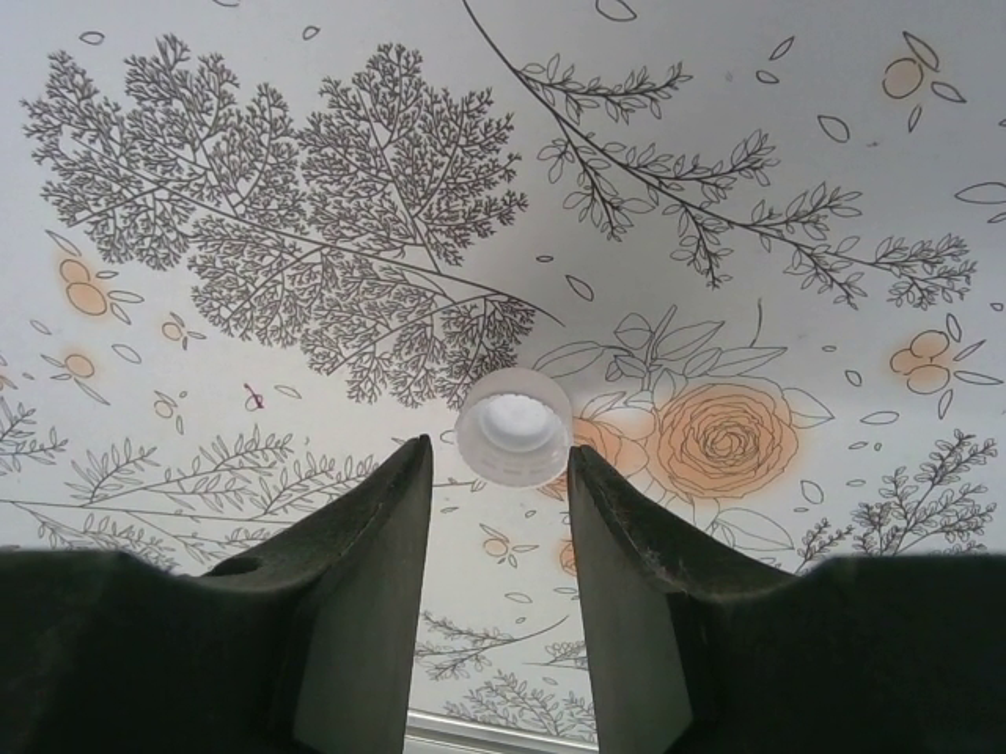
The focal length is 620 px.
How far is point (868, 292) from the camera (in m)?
0.14
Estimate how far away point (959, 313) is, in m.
0.14
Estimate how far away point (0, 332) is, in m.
0.18
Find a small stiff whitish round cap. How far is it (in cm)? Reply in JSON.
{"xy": [514, 423], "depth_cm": 16.2}
